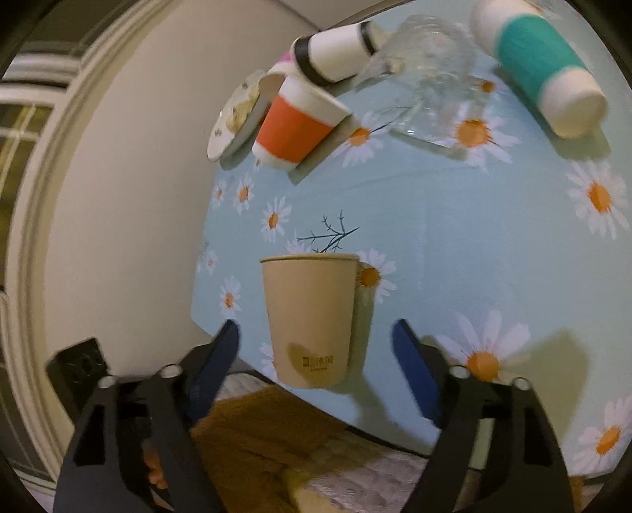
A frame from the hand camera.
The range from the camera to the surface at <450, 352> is 12.5 centimeters.
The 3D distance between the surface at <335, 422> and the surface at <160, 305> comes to 57.5 centimeters.
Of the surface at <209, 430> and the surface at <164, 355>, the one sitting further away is the surface at <164, 355>.
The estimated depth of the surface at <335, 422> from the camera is 41.0 centimeters.
